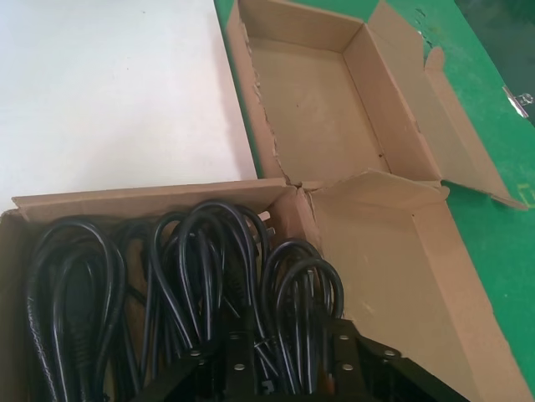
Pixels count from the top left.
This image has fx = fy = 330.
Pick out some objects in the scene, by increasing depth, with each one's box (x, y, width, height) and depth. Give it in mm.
black power cable: [27, 200, 317, 202]; 218 mm
white board: [0, 0, 256, 210]; 282 mm
brown cardboard box: [0, 172, 532, 230]; 309 mm
brown cardboard box: [226, 0, 298, 208]; 401 mm

